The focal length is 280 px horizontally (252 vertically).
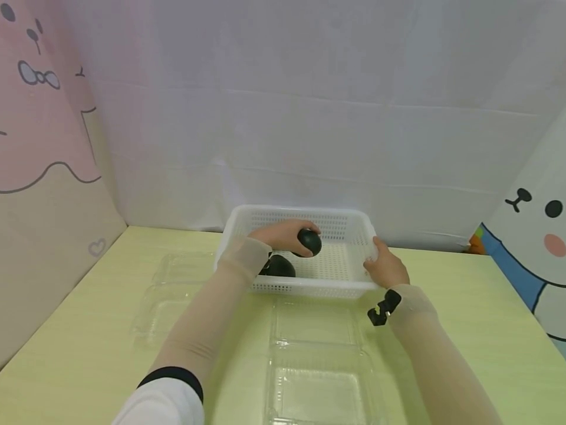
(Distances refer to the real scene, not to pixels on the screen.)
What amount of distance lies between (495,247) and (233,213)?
0.660 meters

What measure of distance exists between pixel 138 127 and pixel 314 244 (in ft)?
1.635

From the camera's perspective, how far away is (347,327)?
561mm

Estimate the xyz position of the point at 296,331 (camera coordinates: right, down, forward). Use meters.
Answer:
(0.026, 0.256, 0.549)

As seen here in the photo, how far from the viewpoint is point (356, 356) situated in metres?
0.518

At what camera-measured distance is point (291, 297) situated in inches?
23.72

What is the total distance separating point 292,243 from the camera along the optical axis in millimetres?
507

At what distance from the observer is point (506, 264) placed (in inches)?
27.02

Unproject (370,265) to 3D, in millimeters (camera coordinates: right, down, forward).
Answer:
(174, 115, 563)

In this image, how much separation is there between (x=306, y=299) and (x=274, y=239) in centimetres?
21.3

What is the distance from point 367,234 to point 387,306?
0.688ft

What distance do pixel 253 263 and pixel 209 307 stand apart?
0.322ft

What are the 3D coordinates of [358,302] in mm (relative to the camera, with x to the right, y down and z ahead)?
(160, 211, 600)

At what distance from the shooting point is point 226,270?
437mm

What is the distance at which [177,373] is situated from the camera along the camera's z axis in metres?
0.318

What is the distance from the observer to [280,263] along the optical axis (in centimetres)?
63.4

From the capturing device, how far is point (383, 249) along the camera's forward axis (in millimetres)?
574
